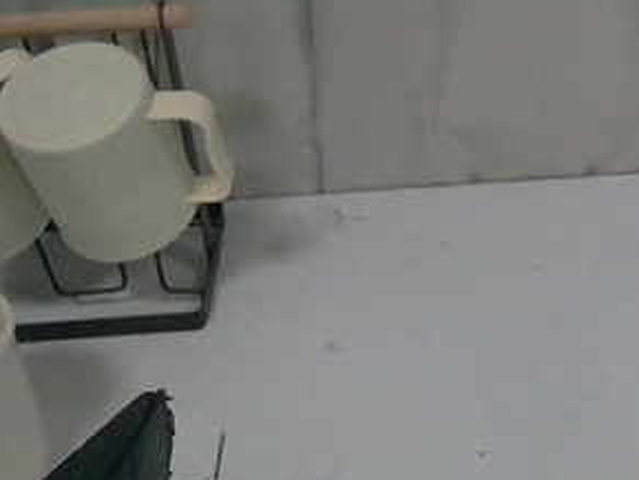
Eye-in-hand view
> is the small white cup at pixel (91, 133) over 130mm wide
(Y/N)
N
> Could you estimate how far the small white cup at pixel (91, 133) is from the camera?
approx. 426mm
